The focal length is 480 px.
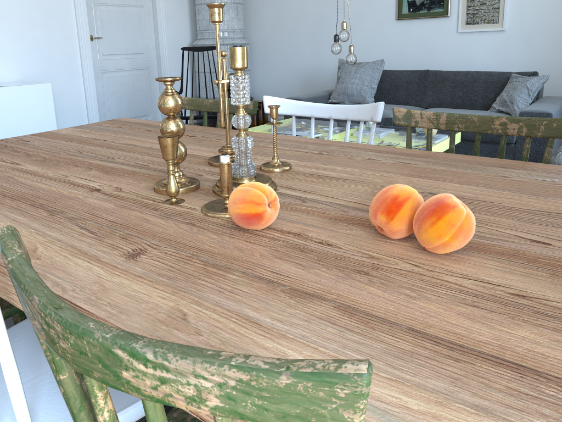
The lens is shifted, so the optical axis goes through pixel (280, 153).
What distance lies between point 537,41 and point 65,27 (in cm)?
456

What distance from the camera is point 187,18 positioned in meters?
6.20

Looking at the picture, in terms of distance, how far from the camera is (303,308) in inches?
22.6

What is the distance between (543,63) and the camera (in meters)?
4.41

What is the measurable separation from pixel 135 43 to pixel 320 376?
5.82m

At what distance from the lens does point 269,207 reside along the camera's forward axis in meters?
0.82

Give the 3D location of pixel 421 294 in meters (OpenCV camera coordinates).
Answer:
(0.17, 0.18, 0.60)

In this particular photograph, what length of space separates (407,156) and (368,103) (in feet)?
11.5

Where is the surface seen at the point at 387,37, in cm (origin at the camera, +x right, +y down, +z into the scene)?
(116, -125, 524)

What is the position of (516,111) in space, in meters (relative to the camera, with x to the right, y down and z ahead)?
(1.90, -0.34, 3.89)

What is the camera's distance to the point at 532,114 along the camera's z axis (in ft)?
11.5

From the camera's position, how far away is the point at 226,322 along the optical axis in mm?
547

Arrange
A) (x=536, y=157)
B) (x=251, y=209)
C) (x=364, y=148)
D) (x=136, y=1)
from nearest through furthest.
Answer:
1. (x=251, y=209)
2. (x=364, y=148)
3. (x=536, y=157)
4. (x=136, y=1)

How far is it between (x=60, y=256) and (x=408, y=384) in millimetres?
538

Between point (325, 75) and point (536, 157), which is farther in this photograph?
point (325, 75)

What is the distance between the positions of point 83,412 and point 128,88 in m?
5.52

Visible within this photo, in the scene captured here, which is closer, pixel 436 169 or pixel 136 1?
pixel 436 169

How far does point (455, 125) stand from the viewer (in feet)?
4.47

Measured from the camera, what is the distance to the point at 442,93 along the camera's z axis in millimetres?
4578

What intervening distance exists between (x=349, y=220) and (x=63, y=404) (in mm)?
575

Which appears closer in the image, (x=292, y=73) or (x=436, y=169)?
(x=436, y=169)

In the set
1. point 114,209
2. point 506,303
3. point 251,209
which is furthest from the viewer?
point 114,209

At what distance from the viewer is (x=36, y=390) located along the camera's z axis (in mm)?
847
